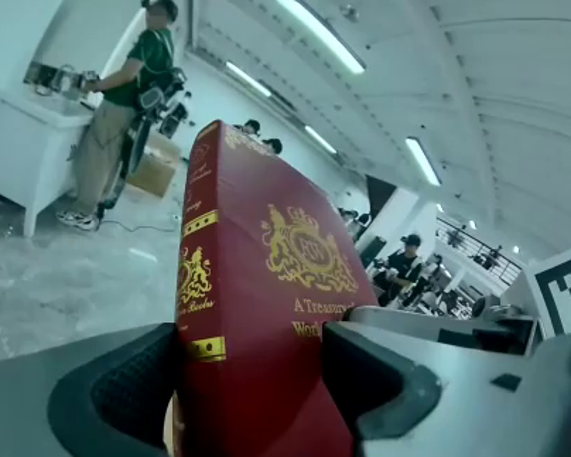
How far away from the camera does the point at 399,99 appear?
2.551m

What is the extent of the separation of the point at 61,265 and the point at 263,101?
518.3 cm

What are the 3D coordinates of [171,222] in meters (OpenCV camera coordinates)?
(-1.307, -0.061, 2.245)

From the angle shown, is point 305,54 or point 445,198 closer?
point 305,54

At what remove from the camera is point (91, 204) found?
121.1 cm

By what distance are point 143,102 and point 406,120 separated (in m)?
3.418

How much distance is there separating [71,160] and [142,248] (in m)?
0.897

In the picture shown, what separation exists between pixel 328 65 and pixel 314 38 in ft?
1.764

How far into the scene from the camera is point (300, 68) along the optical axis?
323.2 centimetres

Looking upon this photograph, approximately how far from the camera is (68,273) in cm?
86.9

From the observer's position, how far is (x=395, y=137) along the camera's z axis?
12.018 feet

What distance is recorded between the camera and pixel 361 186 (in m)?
6.101

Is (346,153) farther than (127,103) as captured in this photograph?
Yes

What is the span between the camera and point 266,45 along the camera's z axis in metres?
2.999

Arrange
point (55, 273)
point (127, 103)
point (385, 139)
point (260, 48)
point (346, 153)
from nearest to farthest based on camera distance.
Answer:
point (55, 273) < point (127, 103) < point (260, 48) < point (385, 139) < point (346, 153)

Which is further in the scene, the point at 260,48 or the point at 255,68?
the point at 255,68

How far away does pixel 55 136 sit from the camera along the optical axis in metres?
0.688

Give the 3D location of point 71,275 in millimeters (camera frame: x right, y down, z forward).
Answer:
(-1255, 298, 883)

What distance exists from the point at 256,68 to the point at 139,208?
3.871 meters

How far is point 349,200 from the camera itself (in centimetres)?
614.0

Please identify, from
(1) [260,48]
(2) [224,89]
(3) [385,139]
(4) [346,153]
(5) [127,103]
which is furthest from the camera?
(4) [346,153]

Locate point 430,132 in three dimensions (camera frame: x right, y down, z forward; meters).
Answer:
(2.137, -1.350, 2.734)

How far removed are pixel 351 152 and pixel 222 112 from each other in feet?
10.953
